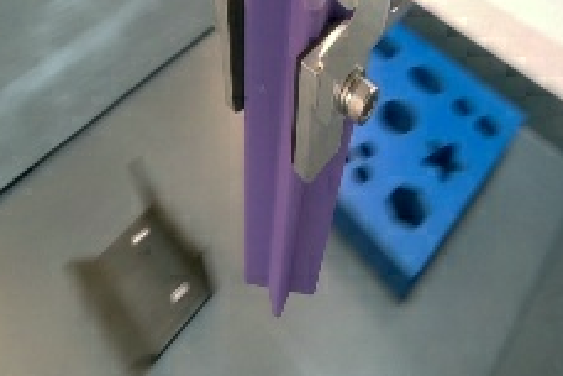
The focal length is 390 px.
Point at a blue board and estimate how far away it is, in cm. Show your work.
Location: (438, 132)
Opposite edges: (347, 235), (463, 66)
Apparent size = √((463 − 347)² + (235 − 66)²) = 205 px
Physical size ≈ 23.7 cm
Depth = focal length × physical size / apparent size = 390 × 23.7 / 205 = 45.1 cm
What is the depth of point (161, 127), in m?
0.536
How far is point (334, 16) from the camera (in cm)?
11.6
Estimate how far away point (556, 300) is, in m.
0.385
